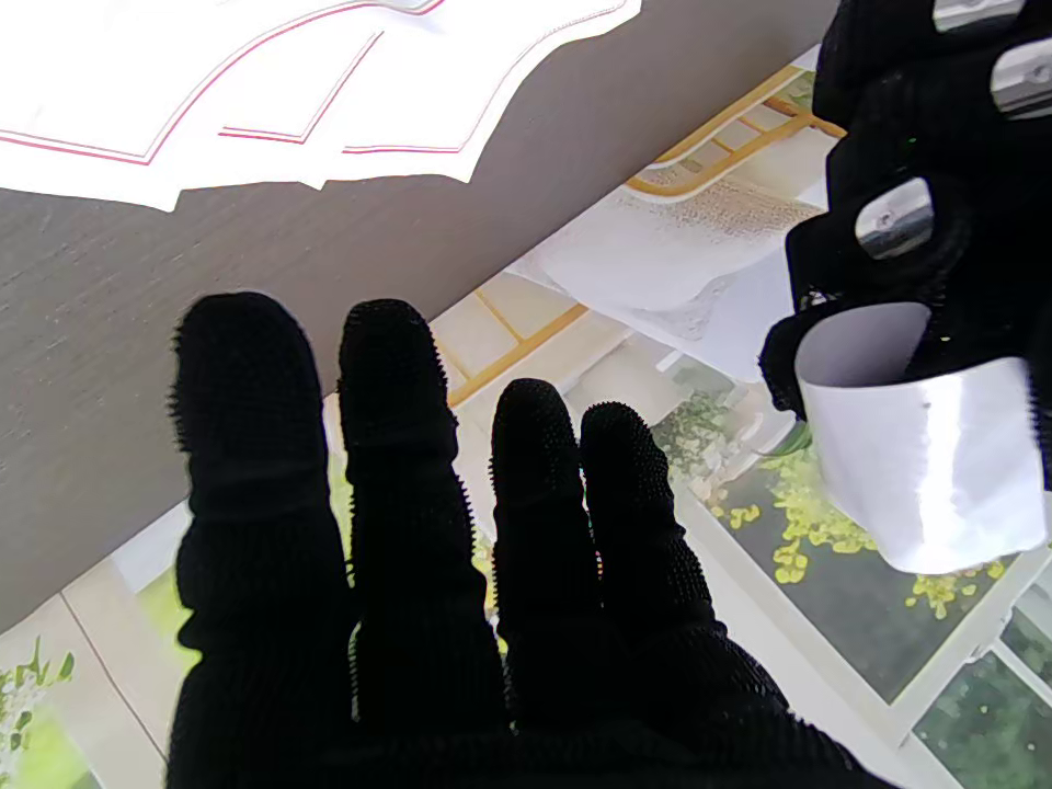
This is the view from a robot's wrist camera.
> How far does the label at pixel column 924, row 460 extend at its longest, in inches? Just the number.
1.7
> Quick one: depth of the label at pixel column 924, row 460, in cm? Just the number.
8.4
